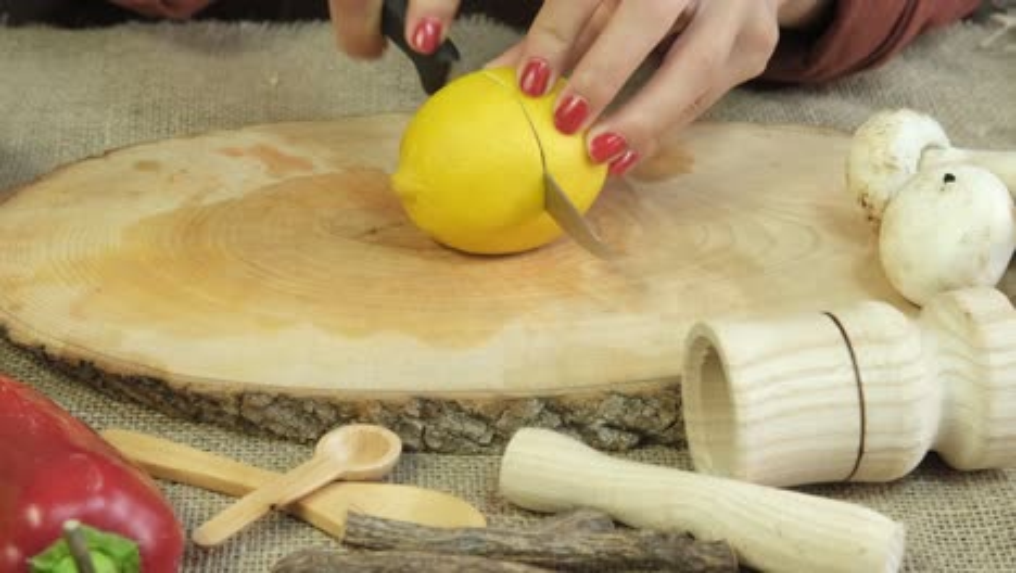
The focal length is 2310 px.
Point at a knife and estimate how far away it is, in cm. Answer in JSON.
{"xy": [565, 207], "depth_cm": 91.5}
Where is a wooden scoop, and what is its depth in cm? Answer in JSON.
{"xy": [311, 504], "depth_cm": 83.2}
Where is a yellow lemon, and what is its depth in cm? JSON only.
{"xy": [489, 166], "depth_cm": 91.2}
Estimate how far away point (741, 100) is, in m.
1.17
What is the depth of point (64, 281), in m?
0.93
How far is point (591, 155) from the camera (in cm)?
93.1
